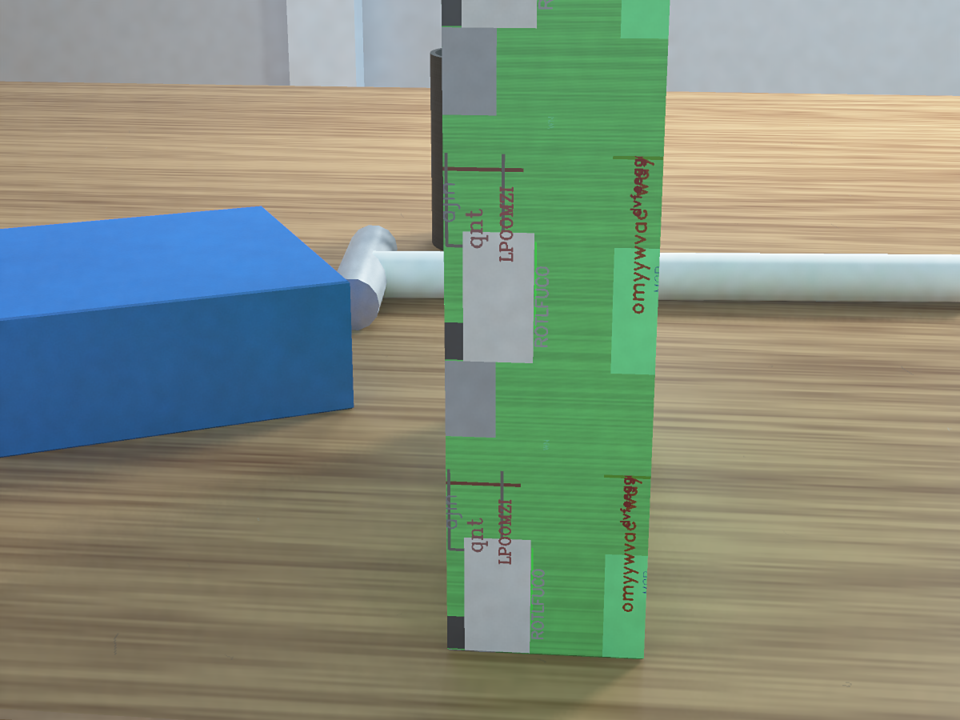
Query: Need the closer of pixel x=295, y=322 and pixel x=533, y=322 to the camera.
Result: Pixel x=533, y=322 is in front.
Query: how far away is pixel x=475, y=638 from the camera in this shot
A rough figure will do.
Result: Depth: 439 millimetres.
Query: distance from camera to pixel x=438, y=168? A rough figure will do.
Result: Roughly 869 millimetres.
